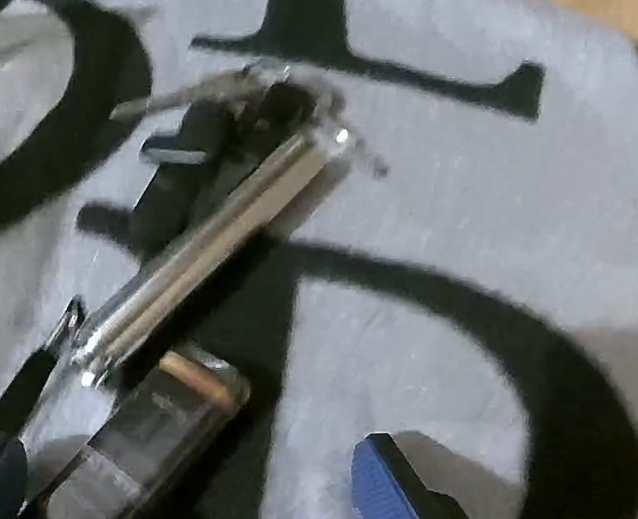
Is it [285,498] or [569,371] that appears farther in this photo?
[569,371]

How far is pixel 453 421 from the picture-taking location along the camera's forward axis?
0.436ft

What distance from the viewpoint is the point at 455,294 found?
0.16m

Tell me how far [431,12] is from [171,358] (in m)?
0.24

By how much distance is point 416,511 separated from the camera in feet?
0.28

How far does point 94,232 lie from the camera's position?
0.503 feet

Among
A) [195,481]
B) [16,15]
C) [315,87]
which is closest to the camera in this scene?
[195,481]

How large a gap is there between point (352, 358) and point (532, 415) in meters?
0.06

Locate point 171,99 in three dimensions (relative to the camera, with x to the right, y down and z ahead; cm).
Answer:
(-5.6, -6.4, 19.9)

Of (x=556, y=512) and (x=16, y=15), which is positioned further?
(x=16, y=15)

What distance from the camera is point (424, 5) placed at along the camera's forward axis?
0.28 meters

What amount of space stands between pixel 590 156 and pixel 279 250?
161 millimetres

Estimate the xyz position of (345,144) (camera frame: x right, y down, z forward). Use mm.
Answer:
(11, -42, 195)

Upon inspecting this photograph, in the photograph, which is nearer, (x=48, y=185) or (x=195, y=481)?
(x=195, y=481)

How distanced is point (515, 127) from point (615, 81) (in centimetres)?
8.7

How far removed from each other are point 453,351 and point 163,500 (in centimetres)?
8.8

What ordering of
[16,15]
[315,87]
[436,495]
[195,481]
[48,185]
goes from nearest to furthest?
[436,495] → [195,481] → [48,185] → [315,87] → [16,15]

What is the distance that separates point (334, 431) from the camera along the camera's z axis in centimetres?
12.7

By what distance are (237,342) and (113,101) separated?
118mm

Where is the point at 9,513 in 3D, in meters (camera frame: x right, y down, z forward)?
(-0.057, 0.049, 0.080)

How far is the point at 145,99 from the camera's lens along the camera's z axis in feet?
0.65

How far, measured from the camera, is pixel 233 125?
0.583ft

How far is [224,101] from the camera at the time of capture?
19.9cm
